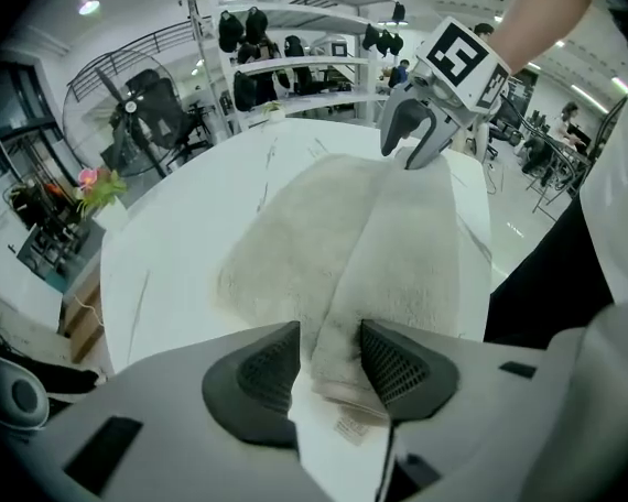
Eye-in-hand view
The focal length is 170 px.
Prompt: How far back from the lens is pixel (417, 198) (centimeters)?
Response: approximately 16.2 cm

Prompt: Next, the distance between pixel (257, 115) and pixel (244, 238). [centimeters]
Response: approximately 126.1 cm

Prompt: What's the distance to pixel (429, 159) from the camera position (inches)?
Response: approximately 6.9 in

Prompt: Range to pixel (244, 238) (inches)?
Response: approximately 7.8 in

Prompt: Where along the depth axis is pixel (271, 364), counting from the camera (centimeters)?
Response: approximately 8.4 cm

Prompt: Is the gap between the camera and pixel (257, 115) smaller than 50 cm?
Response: no

